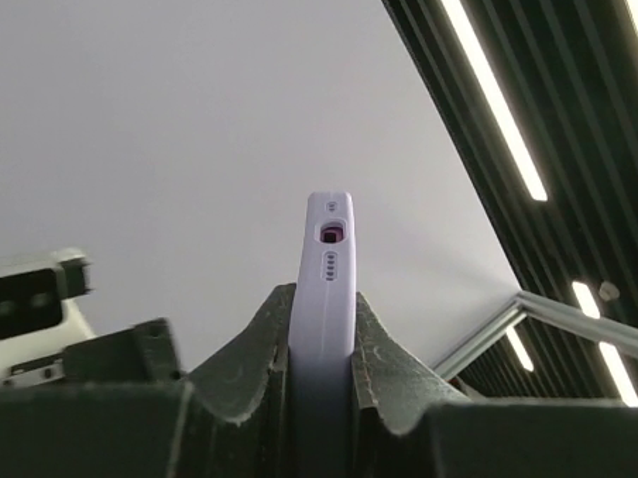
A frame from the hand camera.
If you stretched a string from the surface at column 37, row 160 straight to the surface at column 524, row 160, how long would it be? Use cm.
Answer:
242 cm.
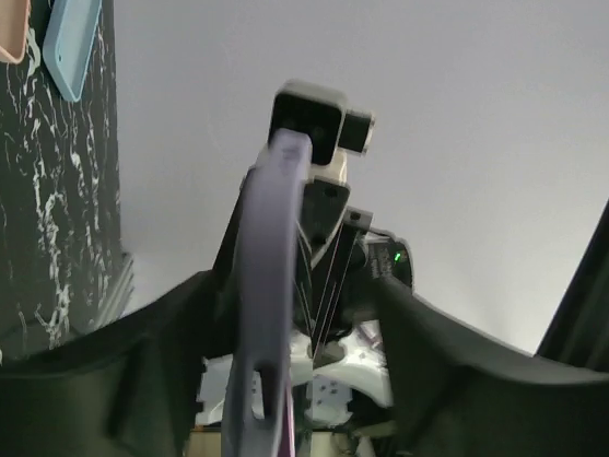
If you stretched a string from the surface at column 175, row 314 straight to the surface at column 575, row 33, how long would it be? Use cm.
Answer:
87 cm.
